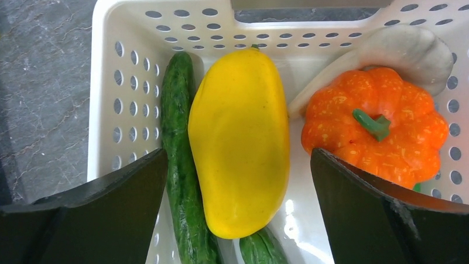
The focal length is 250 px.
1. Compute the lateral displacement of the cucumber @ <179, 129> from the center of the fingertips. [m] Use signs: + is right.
-0.040
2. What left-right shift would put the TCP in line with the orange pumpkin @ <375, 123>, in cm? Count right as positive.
7.4
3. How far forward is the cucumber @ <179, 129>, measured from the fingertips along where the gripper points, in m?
0.023
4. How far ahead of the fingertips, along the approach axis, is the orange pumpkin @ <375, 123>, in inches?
0.2
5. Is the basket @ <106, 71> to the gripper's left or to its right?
left
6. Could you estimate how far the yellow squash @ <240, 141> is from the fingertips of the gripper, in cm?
0.7
